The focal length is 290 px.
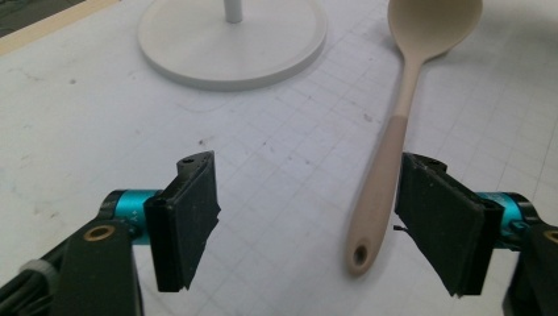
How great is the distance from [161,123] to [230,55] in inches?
3.83

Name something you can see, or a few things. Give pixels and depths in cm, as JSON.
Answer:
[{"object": "handle", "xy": [378, 198], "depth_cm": 19.6}]

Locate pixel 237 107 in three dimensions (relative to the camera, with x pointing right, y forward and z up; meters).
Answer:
(-0.038, 0.263, 0.047)

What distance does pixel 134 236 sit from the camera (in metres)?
0.08

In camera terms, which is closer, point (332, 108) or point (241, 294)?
point (241, 294)

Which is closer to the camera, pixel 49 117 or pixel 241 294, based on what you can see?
pixel 241 294

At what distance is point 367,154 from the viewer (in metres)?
0.24

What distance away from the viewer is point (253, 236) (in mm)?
197

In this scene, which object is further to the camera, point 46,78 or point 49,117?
point 46,78

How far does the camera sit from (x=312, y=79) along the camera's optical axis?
0.935ft

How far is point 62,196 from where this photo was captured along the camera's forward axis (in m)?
0.21

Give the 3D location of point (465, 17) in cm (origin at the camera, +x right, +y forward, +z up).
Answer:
(18.7, 28.4, 14.1)

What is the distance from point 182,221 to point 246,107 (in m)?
0.20

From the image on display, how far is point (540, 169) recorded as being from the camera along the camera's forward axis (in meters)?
0.23

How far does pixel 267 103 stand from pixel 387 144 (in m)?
0.11

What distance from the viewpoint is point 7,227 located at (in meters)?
0.20

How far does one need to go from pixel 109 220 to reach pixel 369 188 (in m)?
0.17

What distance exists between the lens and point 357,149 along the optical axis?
23.8 cm
